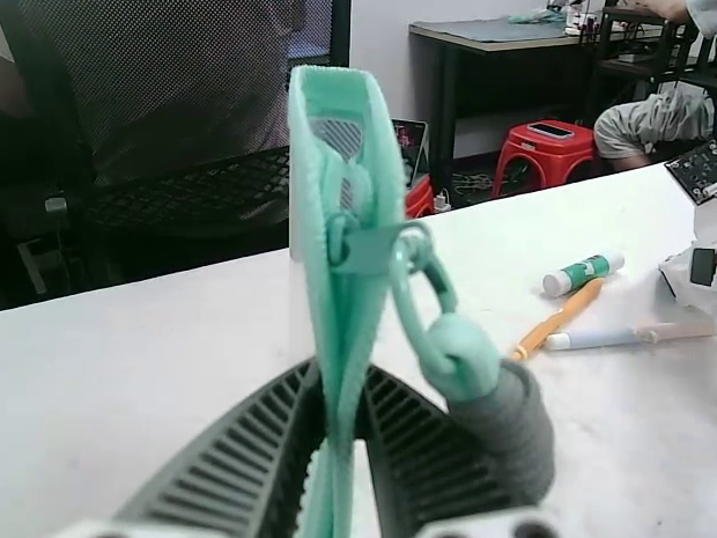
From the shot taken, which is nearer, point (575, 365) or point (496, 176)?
point (575, 365)

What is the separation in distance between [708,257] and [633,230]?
0.569 feet

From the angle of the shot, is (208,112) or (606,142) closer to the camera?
(208,112)

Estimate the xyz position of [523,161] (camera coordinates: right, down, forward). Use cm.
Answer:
(86.2, -56.2, 272.8)

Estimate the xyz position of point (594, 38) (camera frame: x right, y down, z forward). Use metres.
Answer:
(1.012, -0.985, 2.235)

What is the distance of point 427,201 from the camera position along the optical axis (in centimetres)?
151.5

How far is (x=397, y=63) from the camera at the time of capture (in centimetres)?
253.8

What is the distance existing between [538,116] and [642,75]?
828 mm

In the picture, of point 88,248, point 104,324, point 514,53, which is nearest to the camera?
point 104,324

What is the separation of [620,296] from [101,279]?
75.2 centimetres

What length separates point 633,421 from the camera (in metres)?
0.314

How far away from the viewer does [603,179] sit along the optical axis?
0.631m

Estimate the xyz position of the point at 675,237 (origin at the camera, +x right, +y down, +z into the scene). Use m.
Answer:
(0.307, -0.030, 0.505)

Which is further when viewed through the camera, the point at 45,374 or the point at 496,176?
the point at 496,176

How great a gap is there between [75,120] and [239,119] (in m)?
0.249

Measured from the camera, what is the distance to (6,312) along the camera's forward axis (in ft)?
1.437

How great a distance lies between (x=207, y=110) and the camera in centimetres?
86.7

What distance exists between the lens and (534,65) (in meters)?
2.718

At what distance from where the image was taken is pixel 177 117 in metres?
0.860

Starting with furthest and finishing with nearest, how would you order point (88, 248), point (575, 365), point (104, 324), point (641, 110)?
point (641, 110) → point (88, 248) → point (104, 324) → point (575, 365)

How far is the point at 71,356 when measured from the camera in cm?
38.8

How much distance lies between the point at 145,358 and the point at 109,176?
628 mm

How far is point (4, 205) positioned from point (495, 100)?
2.238 m
